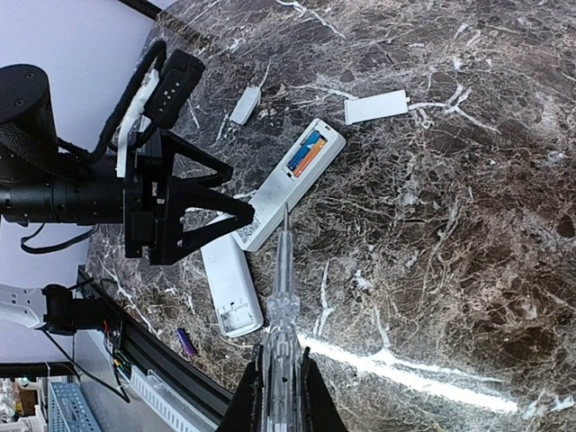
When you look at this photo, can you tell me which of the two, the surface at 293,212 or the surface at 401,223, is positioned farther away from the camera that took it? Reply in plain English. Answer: As for the surface at 293,212 and the surface at 401,223, the farther away is the surface at 293,212.
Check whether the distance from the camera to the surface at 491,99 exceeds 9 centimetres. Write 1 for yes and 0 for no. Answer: 1
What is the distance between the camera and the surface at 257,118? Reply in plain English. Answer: The estimated depth of the surface at 257,118 from the camera is 36.0 centimetres.
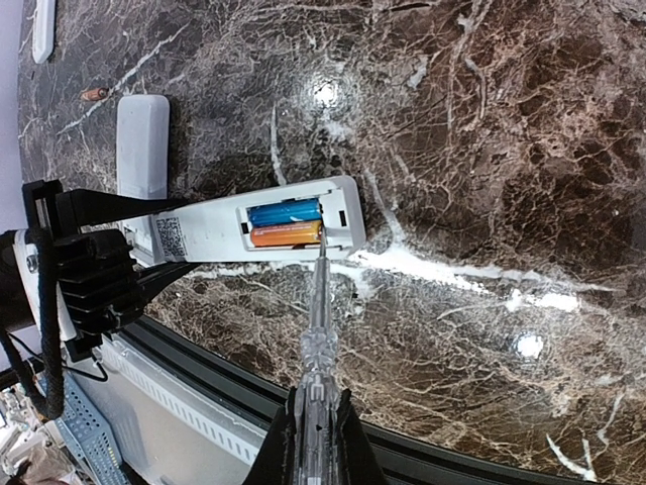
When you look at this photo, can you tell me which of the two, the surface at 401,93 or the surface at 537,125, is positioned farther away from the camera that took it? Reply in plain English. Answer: As for the surface at 401,93 and the surface at 537,125, the farther away is the surface at 401,93.
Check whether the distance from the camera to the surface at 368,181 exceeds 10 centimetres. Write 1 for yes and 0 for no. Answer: 1
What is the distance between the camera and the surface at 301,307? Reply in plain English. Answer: The estimated depth of the surface at 301,307 from the camera is 19.7 centimetres.
